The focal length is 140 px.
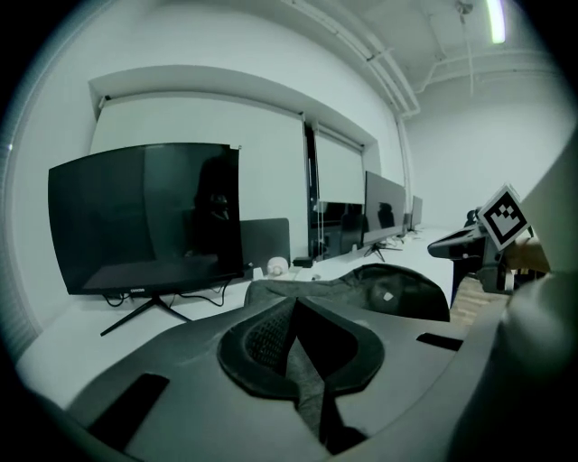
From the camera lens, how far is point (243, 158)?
0.640 meters

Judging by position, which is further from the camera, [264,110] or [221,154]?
[264,110]

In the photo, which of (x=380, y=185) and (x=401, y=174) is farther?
(x=401, y=174)

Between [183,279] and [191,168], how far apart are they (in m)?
0.281

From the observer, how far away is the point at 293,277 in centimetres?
53.6

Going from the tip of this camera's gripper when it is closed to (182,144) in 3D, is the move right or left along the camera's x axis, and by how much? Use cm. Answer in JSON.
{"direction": "left", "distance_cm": 26.4}

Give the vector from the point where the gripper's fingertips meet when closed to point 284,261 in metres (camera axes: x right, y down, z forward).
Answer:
(-0.029, 0.042, 0.310)

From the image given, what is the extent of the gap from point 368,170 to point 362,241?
1.038m

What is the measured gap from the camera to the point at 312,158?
0.938m

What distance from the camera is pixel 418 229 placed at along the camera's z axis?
149.9 cm

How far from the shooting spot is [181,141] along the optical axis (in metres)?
0.471

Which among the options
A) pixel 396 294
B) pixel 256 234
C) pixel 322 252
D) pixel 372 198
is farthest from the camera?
pixel 322 252

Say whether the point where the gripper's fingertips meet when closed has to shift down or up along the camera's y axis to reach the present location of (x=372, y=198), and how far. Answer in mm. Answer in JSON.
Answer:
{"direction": "up", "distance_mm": 215}

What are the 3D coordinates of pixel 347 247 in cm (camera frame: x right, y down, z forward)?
(34.6, 10.4, 79.8)

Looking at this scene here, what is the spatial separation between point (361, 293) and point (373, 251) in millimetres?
605

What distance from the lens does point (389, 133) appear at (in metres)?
1.321

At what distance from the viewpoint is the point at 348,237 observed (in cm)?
79.1

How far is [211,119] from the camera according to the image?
0.524m

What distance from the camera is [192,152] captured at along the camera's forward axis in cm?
25.9

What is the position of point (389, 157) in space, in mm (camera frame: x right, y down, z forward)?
(1158, -861, 1282)

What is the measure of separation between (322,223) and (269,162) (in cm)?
58.1

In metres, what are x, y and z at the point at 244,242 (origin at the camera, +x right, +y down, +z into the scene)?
(-0.173, 0.043, 0.495)

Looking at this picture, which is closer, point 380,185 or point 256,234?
point 256,234

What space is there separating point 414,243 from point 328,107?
4.172 feet

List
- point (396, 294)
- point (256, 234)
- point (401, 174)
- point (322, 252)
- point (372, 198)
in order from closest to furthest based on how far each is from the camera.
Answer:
point (396, 294) → point (256, 234) → point (372, 198) → point (322, 252) → point (401, 174)

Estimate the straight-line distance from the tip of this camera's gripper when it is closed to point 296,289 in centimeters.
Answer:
24.3

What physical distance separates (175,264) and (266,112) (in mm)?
906
